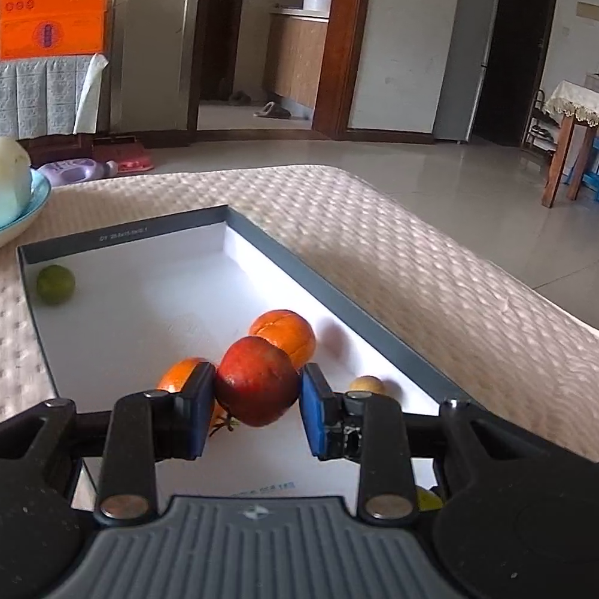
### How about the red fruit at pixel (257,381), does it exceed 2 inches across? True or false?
false

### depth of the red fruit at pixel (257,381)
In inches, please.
about 5.5 inches

